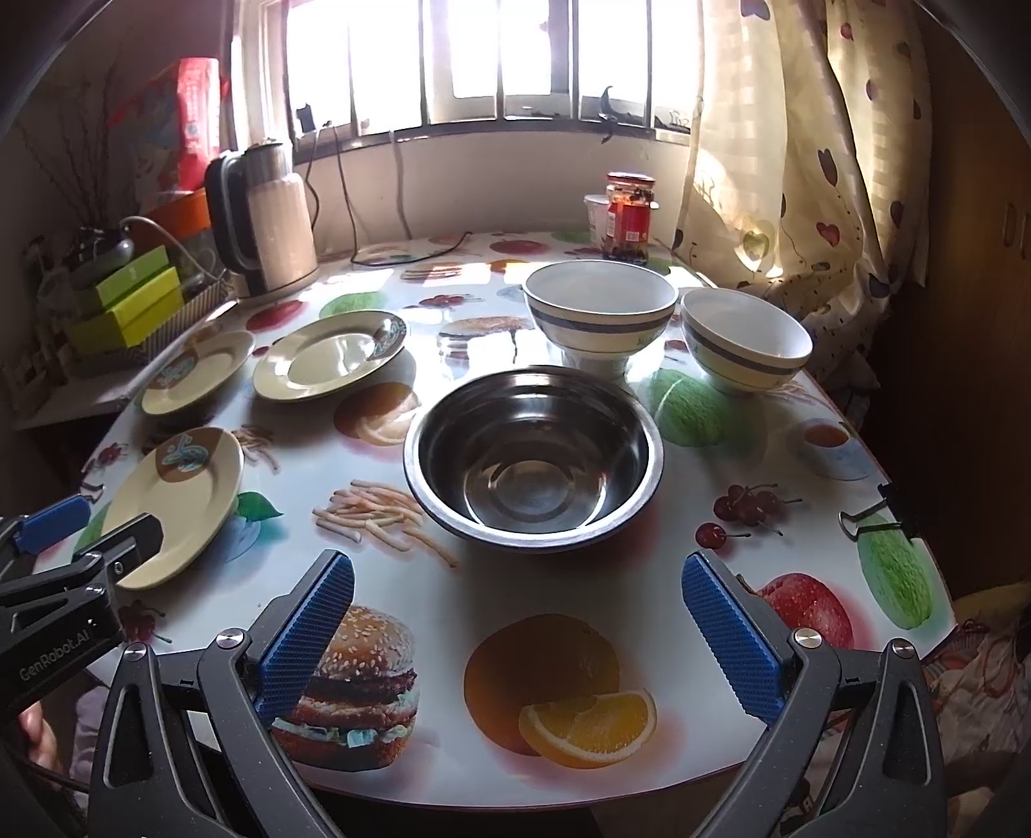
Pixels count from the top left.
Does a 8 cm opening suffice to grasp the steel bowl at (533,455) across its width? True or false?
False.
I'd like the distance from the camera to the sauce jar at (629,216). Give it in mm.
443 mm.
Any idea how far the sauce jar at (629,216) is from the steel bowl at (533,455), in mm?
390 mm.
